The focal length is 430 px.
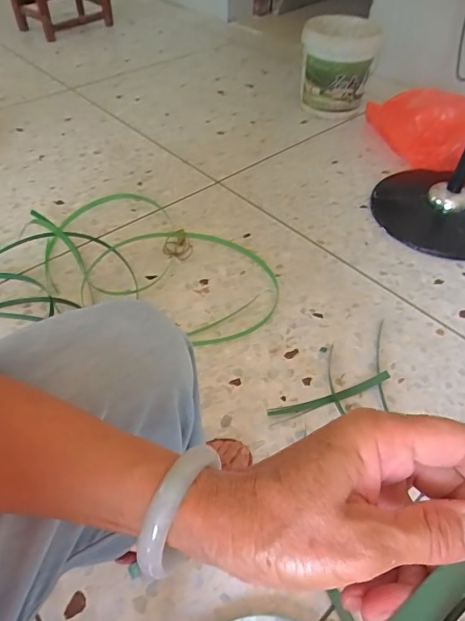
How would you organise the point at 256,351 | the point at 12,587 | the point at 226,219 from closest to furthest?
the point at 12,587
the point at 256,351
the point at 226,219

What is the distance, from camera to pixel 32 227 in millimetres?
968

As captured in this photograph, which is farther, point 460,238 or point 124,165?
point 124,165

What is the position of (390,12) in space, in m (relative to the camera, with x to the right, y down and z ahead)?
(0.483, -0.908, 1.325)

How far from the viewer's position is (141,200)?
3.878 ft

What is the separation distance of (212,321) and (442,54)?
1.21 metres

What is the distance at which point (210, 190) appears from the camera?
1.24 meters

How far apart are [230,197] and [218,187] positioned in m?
0.06

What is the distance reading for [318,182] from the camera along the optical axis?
125.3 centimetres

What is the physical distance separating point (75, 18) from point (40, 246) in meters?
1.76

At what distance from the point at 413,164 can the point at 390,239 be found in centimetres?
34.9

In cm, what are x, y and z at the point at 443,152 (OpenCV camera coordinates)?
(59.3, -44.5, 122.3)

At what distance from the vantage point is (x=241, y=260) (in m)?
1.05

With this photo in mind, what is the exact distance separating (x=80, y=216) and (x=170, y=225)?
242mm

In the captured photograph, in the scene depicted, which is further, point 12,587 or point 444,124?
point 444,124

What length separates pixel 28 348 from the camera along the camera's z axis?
0.894 feet

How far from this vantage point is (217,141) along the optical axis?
141.3 cm

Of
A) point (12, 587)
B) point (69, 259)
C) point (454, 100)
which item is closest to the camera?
point (12, 587)

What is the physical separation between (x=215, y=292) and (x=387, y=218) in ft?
1.74

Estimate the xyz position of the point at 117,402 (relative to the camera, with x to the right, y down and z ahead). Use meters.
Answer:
(-0.071, 0.057, 0.267)

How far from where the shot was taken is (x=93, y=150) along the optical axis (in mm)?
1383

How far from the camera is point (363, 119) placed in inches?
60.77
